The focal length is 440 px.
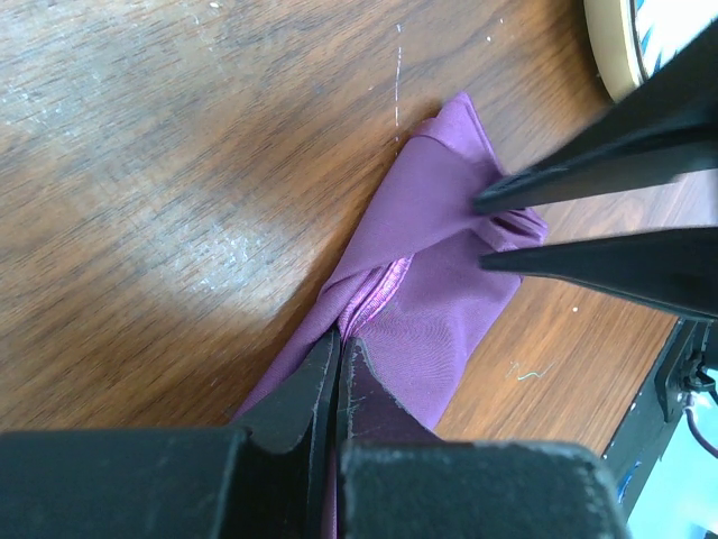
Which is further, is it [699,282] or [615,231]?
[615,231]

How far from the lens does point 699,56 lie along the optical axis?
0.314 feet

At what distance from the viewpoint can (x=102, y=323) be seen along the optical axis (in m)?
0.11

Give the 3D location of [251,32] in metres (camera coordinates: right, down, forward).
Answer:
(-0.032, -0.067, 0.120)

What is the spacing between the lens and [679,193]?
37.4cm

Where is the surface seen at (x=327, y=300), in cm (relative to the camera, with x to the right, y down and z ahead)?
(-1.3, 0.9, 14.2)

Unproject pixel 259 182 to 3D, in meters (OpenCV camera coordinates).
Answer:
(-0.032, -0.027, 0.129)

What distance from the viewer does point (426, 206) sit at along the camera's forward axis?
15.6 centimetres

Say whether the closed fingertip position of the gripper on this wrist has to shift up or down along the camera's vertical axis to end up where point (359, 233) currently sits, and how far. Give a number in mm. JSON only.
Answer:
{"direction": "up", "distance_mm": 38}

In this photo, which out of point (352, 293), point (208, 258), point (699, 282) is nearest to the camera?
point (699, 282)

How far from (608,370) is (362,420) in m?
0.32

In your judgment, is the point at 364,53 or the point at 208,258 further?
the point at 364,53

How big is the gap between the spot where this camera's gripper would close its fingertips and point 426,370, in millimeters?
40

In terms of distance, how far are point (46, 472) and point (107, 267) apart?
0.289 ft

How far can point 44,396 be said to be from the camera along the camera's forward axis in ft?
0.34

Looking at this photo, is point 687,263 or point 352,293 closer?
point 687,263

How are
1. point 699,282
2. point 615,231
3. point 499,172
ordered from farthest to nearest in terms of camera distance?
point 615,231 > point 499,172 > point 699,282

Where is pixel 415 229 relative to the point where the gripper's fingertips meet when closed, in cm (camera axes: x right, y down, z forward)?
(2.5, -4.0, 0.5)

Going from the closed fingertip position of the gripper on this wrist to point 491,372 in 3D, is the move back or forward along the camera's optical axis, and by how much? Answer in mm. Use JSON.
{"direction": "forward", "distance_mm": 80}

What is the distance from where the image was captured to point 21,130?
9.3 centimetres

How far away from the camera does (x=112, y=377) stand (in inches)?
4.43

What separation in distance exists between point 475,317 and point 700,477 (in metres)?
0.62

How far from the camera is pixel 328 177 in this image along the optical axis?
0.14 m

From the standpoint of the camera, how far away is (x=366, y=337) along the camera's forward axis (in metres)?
0.15

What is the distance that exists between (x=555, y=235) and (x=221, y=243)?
0.19 metres

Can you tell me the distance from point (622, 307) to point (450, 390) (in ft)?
0.73
